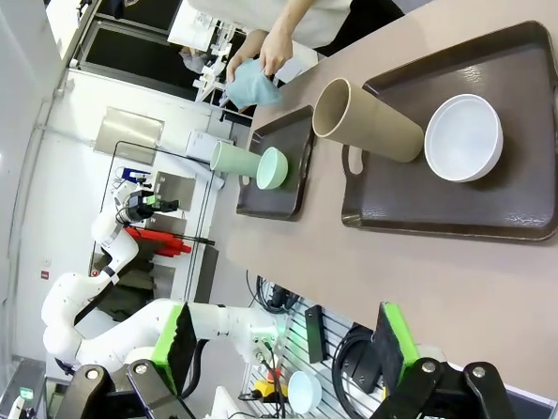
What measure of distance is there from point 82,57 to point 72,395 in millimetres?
4417

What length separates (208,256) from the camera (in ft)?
13.977

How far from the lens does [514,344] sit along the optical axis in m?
0.300

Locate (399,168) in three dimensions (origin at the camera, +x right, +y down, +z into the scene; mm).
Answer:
(198, -67, 530)

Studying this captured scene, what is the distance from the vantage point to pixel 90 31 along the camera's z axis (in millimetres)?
3323

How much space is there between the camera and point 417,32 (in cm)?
53.6

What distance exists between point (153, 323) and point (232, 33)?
9.244 feet

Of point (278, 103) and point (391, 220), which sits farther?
point (278, 103)

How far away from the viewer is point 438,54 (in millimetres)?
457

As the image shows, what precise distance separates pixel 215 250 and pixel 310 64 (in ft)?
8.398

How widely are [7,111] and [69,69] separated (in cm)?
140.5

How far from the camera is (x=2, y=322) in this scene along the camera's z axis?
9.143 ft

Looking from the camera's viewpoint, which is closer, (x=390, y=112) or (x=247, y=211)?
(x=390, y=112)

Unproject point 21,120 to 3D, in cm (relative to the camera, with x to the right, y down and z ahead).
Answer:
(-245.0, -85.2, 249.6)

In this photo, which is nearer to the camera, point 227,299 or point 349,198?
point 349,198

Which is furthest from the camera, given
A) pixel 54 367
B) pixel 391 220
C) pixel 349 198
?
pixel 54 367

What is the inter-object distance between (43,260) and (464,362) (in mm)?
4263

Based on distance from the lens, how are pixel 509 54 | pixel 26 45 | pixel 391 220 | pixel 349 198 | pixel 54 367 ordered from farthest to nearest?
pixel 54 367 > pixel 26 45 > pixel 349 198 > pixel 391 220 > pixel 509 54

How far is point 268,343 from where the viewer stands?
1.002 m

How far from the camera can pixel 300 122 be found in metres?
0.885

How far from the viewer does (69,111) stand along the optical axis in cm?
334.6

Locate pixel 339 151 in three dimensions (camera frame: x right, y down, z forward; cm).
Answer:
(12.7, -12.2, 70.3)

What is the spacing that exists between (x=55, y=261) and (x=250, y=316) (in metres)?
3.507
